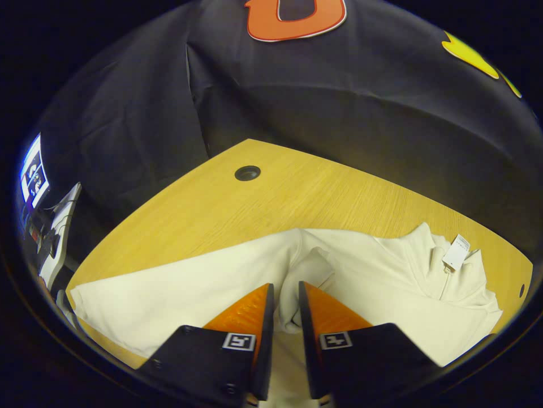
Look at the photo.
Prompt: Quick sanity check: the cuff at x=314, y=266 more than 8 cm out from the camera?
(A) No
(B) Yes
Response: B

Prompt: Distance of the cream zip-neck garment at x=376, y=272 relative to the spot at pixel x=180, y=284?
(A) 50 cm
(B) 25 cm
Response: B

Prompt: Distance of the cream zip-neck garment at x=376, y=272 from the lens?
(A) 12 cm
(B) 5 cm
(C) 18 cm
(D) 8 cm
Response: C

Prompt: Distance of the wooden table at x=291, y=192 from the lens?
(A) 19 cm
(B) 33 cm
Response: B

